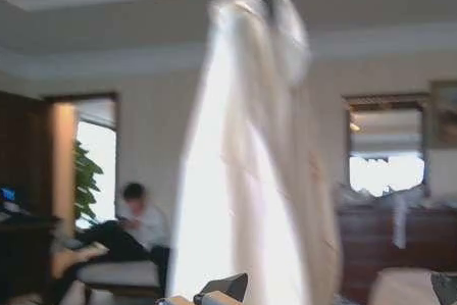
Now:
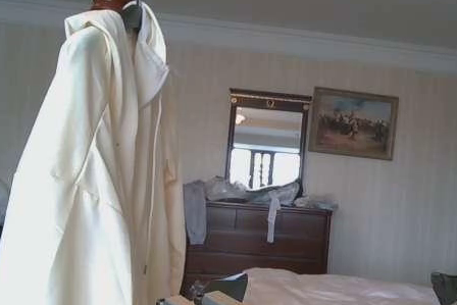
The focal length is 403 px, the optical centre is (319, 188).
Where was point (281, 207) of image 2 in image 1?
[409, 210]
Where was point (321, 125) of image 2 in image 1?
[442, 121]
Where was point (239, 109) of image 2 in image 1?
[354, 117]
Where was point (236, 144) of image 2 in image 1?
[354, 152]
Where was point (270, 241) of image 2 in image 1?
[402, 245]
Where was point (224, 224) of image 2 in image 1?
[354, 232]
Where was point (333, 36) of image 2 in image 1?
[444, 25]
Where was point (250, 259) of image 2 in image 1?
[383, 265]
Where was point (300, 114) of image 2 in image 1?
[418, 113]
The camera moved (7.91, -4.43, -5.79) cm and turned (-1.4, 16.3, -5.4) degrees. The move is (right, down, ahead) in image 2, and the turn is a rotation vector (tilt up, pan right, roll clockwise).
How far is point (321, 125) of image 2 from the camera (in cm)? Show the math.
In image 1: (442, 121)
Lens distortion: small
With the camera's turn undone = (442, 121) rotated by (1.4, -16.3, 5.4) degrees = (330, 120)
Parallax in x = 330 − 321 = 9 px, too small to triangulate
Estimated depth ≈ 378.9 cm
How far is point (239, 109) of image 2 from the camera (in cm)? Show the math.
In image 1: (354, 117)
Lens distortion: small
With the camera's turn undone = (354, 117) rotated by (1.4, -16.3, 5.4) degrees = (245, 104)
Parallax in x = 245 − 239 = 6 px, too small to triangulate
Estimated depth ≈ 369.2 cm
